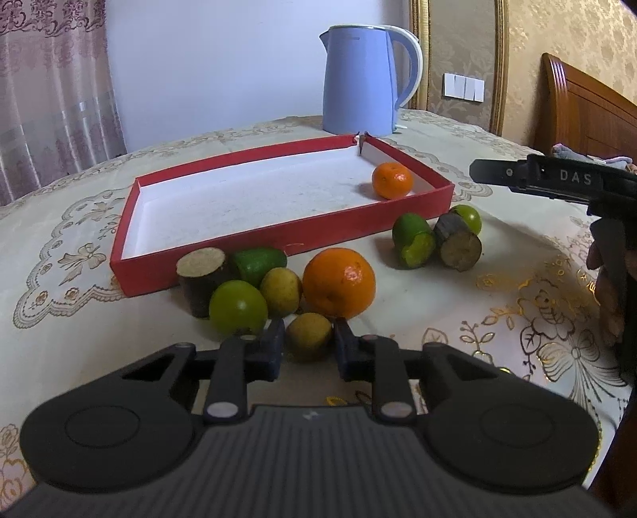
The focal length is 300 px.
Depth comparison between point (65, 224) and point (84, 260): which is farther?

Point (65, 224).

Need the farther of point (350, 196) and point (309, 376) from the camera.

Point (350, 196).

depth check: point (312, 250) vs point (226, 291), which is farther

Point (312, 250).

